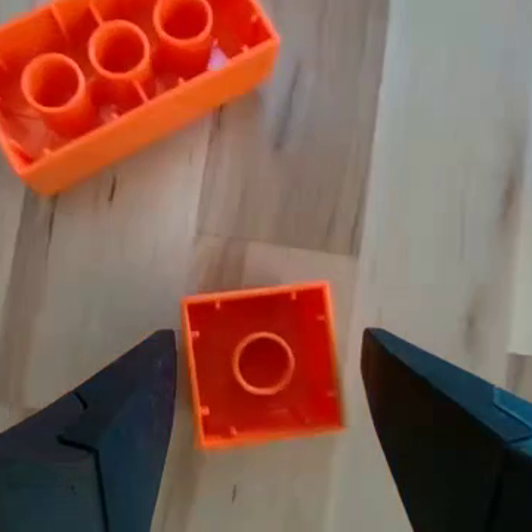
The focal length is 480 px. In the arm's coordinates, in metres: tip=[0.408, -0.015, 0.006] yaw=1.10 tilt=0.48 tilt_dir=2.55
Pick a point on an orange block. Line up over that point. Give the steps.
Orange block: at (257, 331)
Where the gripper would land: (271, 347)
Error right in the picture ≈ -0.003 m
Error up in the picture ≈ 0.003 m
Picture right, in the arm's axes = (cos(yaw), sin(yaw)) = (cos(1.10), sin(1.10)) = (0.454, 0.891)
Picture up, in the arm's axes = (-sin(yaw), cos(yaw)) = (-0.891, 0.454)
Move = error right × picture right + error up × picture up = -0.003 × (0.454, 0.891) + 0.003 × (-0.891, 0.454) = (-0.004, -0.001) m
New position = tip + move = (0.408, -0.015) + (-0.004, -0.001) = (0.404, -0.016) m
Length of the move = √((-0.004)² + (-0.001)²) = 0.004 m
Lined up to begin with (within 0.02 m)? 0.004 < 0.02, so yes
